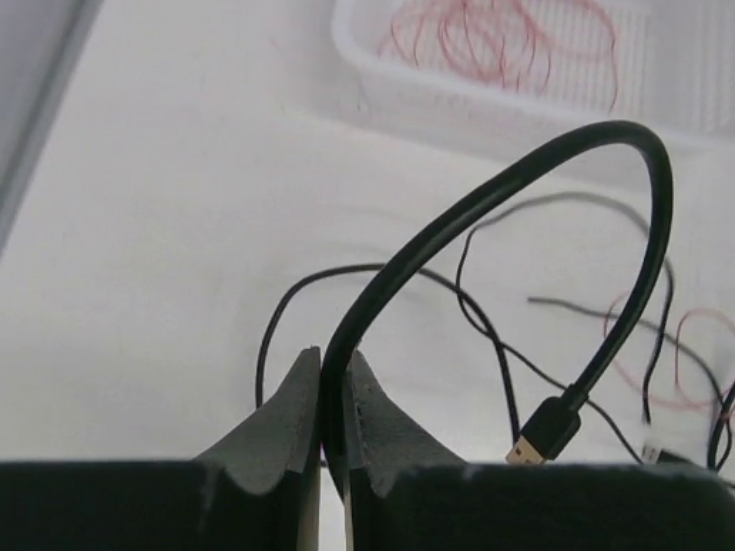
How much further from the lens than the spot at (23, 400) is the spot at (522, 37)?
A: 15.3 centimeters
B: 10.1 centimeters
A

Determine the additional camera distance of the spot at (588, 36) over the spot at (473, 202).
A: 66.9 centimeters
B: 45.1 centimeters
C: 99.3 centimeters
B

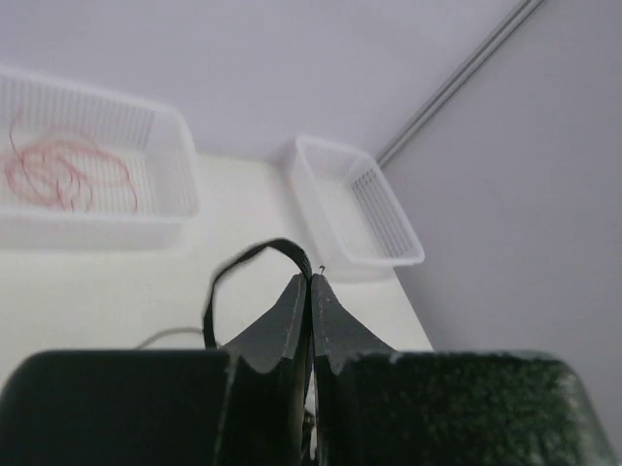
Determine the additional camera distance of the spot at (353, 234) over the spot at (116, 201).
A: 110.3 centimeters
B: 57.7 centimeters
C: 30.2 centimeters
C

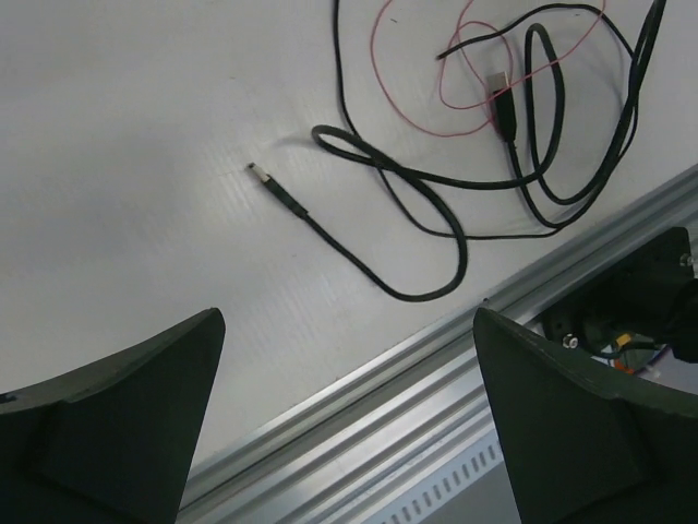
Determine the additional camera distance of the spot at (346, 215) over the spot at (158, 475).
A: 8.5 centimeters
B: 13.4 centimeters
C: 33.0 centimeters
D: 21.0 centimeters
D

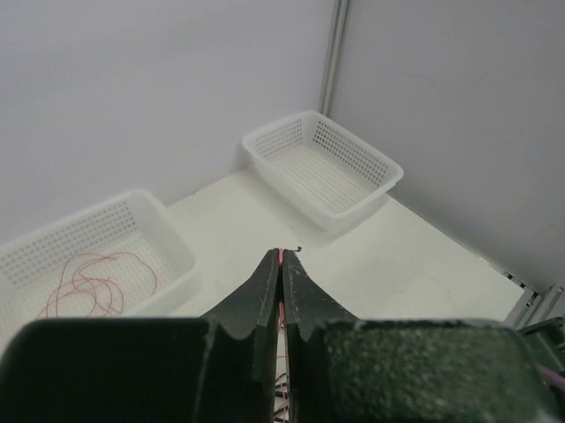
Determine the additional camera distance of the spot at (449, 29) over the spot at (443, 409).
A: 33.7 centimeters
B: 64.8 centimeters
B

